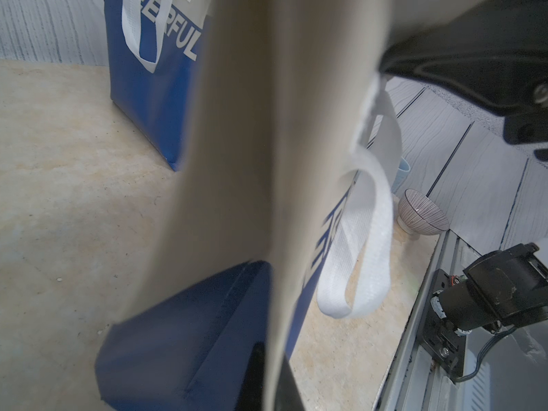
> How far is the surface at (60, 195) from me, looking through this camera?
24.3 centimetres
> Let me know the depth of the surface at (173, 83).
27.7 centimetres
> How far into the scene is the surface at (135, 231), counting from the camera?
25.5 centimetres
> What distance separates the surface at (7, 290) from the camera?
17.5 centimetres
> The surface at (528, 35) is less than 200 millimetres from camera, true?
Yes
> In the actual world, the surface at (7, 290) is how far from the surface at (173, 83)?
24.6 centimetres
